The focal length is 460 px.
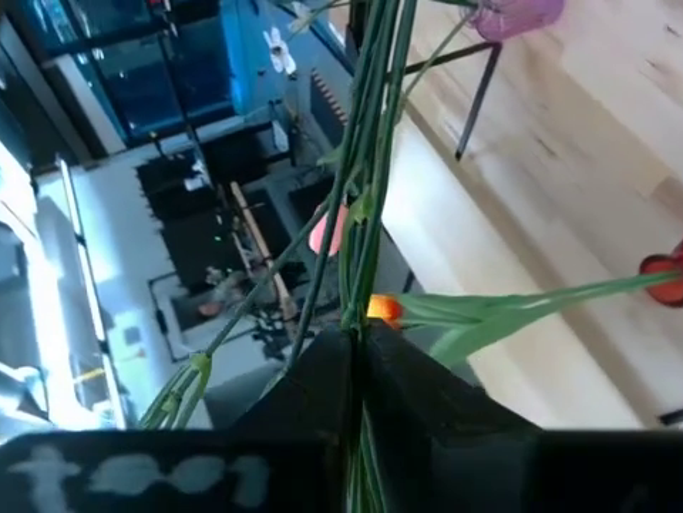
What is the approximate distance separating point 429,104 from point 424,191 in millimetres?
266

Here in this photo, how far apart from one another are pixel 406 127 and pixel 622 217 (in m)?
0.22

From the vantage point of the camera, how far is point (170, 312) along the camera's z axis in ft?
12.74

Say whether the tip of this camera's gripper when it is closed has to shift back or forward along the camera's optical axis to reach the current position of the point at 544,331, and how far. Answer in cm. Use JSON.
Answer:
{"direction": "forward", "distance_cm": 27.1}

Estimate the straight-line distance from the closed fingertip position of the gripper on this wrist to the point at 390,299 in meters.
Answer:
0.27

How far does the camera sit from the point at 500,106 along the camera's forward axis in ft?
1.80

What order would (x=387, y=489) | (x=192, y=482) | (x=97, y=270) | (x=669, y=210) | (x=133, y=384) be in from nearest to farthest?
1. (x=192, y=482)
2. (x=387, y=489)
3. (x=669, y=210)
4. (x=133, y=384)
5. (x=97, y=270)

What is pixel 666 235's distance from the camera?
41.7cm

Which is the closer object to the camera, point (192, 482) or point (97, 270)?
point (192, 482)

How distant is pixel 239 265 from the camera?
3.98 metres

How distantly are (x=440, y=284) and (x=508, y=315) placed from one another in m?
0.20

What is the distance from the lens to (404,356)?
0.275 feet

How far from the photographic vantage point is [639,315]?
1.566ft

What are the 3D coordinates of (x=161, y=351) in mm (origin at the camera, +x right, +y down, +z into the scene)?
(-1495, 785, 3734)

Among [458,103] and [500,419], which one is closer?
[500,419]

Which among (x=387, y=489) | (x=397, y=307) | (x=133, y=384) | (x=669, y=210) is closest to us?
(x=387, y=489)

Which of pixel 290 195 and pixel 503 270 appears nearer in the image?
pixel 503 270

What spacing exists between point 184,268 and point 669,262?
3983 mm

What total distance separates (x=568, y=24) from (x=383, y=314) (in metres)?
0.32

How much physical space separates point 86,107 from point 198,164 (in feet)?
5.16

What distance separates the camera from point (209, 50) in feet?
15.38

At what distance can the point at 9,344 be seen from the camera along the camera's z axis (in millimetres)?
3220

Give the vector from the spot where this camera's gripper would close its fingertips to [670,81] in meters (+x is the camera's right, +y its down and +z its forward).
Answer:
(0.248, -0.154, 0.256)

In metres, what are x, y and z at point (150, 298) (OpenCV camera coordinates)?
(-1.675, 0.367, 3.937)

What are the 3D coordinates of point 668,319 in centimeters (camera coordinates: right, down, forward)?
(30.8, 6.0, 44.8)

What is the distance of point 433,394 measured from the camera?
70 millimetres

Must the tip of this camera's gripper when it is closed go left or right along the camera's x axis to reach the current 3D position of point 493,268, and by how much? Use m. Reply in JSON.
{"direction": "right", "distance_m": 0.129}
